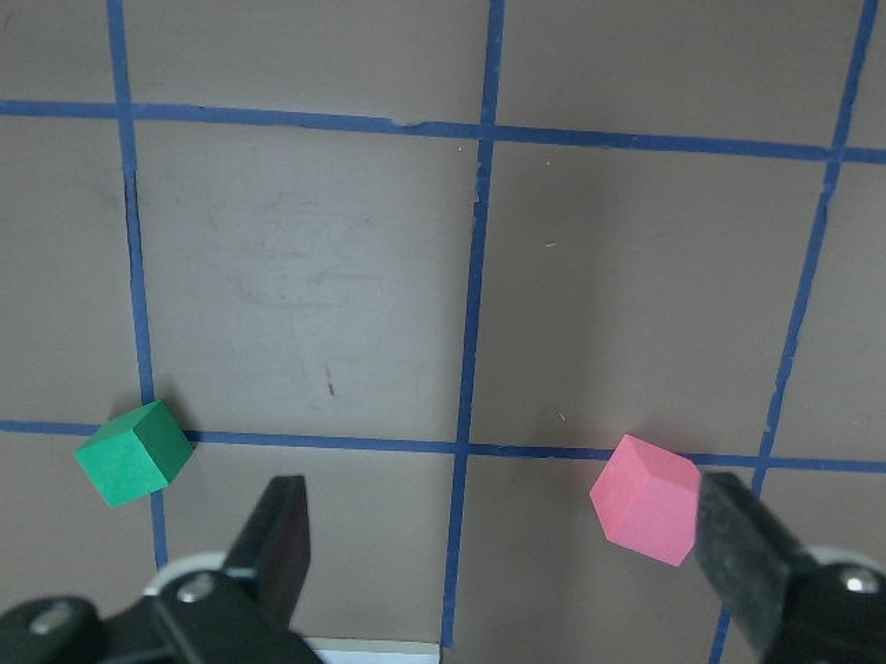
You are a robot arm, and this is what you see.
- In which direction, leftward or rightward from the camera, would a sideways sweep of the pink cube near (647, 498) bring it into contact with the green cube near (134, 451)?
1. rightward
2. leftward
- 2
- In a copy of this image mirrored top-to-bottom, is the green cube near (134, 451) to the left or right of the pink cube near (647, 498)?
1. left
2. right
- 1
